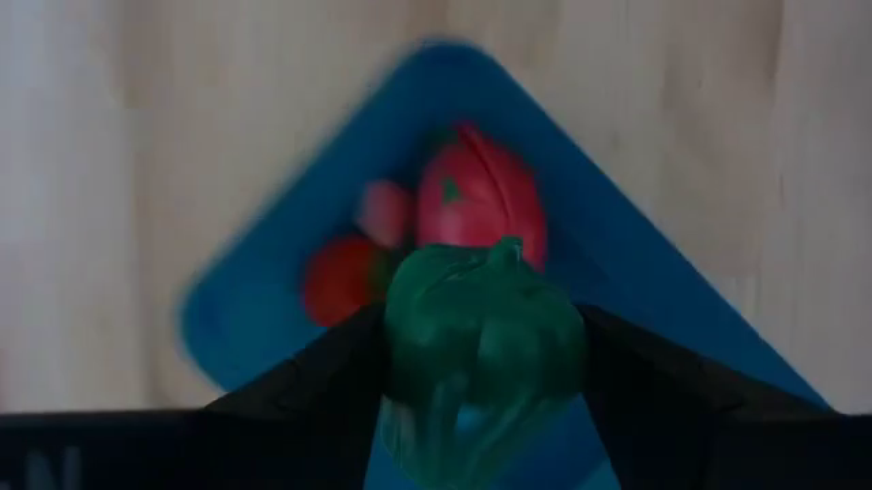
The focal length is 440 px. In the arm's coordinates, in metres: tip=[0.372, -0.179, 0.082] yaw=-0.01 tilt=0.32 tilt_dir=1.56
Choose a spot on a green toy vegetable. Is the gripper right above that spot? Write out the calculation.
Green toy vegetable: at (480, 334)
Going straight down, the gripper lands at: (479, 325)
Offset right in the picture ≈ -0.002 m
Offset up in the picture ≈ 0.003 m
Picture right, in the arm's axes = (cos(yaw), sin(yaw)) = (cos(-0.01), sin(-0.01)) = (1.000, -0.010)
Picture up, in the arm's axes = (-sin(yaw), cos(yaw)) = (0.010, 1.000)
Move = offset right × picture right + offset up × picture up = -0.002 × (1.000, -0.010) + 0.003 × (0.010, 1.000) = (-0.002, 0.003) m
Target = tip + move = (0.372, -0.179) + (-0.002, 0.003) = (0.370, -0.176) m
Length of the move = √((-0.002)² + 0.003²) = 0.004 m
Lined up (within 0.02 m)? 0.004 < 0.02, so yes
